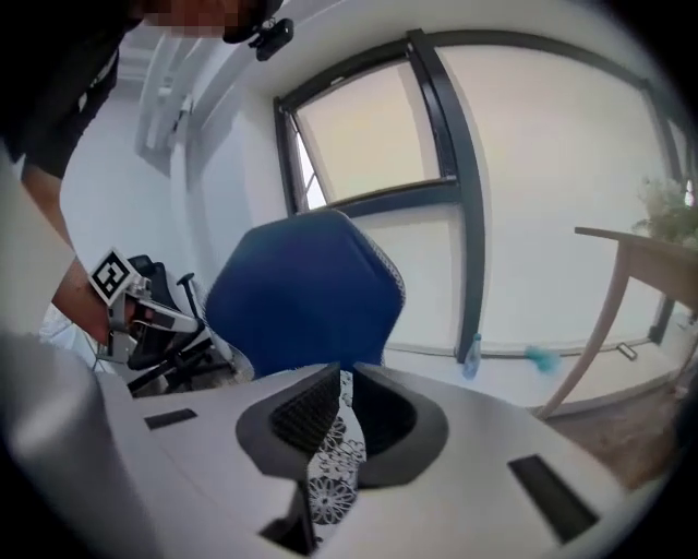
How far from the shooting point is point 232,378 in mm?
1012

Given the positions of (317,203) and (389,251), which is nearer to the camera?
(389,251)

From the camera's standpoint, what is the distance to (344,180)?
989 mm

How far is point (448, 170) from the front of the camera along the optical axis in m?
0.53

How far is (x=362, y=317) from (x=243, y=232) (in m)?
0.81

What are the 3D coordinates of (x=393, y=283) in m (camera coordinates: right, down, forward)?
(0.078, 0.005, 0.285)

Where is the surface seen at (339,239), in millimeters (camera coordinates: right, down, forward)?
(-18, -81, 321)

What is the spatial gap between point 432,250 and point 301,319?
0.65 metres

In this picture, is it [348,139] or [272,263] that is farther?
[348,139]

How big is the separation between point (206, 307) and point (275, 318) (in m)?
0.18

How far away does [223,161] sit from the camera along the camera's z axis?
709 mm

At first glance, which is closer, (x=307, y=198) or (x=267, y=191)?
(x=267, y=191)

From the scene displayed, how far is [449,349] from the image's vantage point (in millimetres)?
777

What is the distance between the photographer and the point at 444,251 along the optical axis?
0.68m

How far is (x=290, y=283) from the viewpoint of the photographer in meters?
0.32

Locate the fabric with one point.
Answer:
(328, 480)

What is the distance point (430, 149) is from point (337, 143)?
562 millimetres

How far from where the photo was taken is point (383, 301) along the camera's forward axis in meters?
0.29
